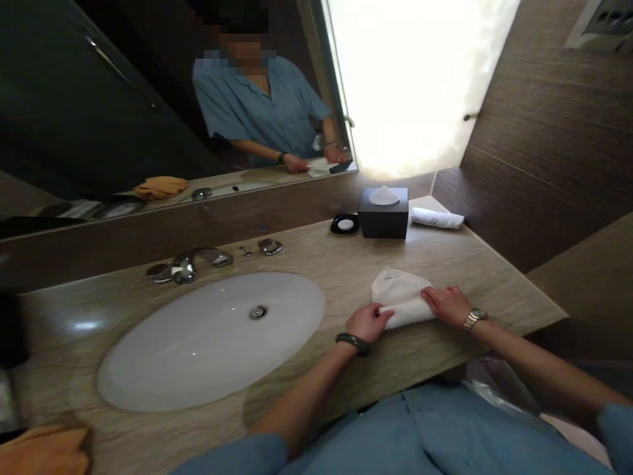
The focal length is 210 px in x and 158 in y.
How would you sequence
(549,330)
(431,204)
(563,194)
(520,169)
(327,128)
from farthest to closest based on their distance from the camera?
(327,128), (431,204), (549,330), (520,169), (563,194)

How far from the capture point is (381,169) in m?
0.48

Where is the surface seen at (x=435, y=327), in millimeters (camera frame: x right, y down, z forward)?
(260, 270, 415)

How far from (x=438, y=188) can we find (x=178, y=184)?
43.13 inches

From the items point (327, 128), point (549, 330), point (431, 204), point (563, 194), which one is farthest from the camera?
point (327, 128)

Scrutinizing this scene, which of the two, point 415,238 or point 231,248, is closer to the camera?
point 415,238

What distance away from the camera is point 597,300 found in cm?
25.8

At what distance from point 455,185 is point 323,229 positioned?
453mm

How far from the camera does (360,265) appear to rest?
56.5cm

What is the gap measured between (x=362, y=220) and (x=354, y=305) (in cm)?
28.7

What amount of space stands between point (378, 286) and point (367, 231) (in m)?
0.21

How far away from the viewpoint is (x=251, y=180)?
107.5 centimetres

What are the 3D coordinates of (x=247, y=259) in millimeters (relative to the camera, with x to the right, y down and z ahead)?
(-192, 86, 713)

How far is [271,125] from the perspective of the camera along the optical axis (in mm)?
974

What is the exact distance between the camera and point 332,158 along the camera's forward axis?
98.2cm

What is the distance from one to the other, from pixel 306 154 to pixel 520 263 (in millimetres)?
1178

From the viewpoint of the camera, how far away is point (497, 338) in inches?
10.35

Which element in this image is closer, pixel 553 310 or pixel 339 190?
pixel 553 310

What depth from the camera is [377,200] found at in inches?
20.58

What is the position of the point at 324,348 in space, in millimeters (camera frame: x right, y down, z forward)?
(20, 312, 455)

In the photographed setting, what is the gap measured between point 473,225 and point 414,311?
38.1 cm

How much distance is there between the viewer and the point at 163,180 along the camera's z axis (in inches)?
44.05
